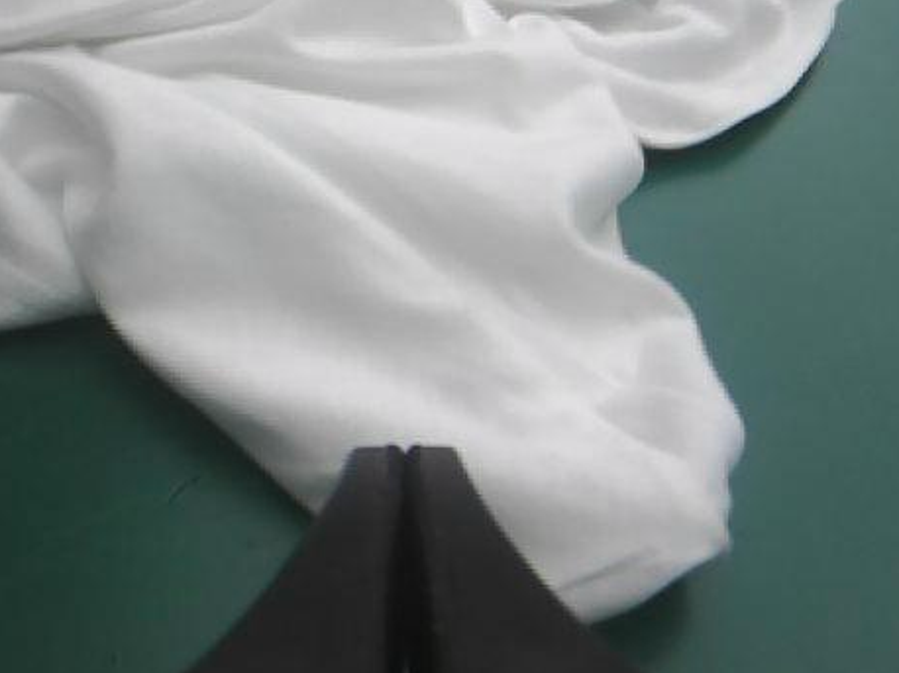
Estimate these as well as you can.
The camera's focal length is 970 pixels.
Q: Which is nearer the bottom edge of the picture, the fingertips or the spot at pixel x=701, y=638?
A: the spot at pixel x=701, y=638
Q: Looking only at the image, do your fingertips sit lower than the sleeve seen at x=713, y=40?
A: yes
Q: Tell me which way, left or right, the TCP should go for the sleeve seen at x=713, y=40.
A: right
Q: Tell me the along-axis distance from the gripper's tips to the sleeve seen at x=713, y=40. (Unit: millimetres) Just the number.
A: 188
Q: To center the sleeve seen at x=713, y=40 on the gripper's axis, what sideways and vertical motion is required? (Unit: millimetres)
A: right: 94, up: 33
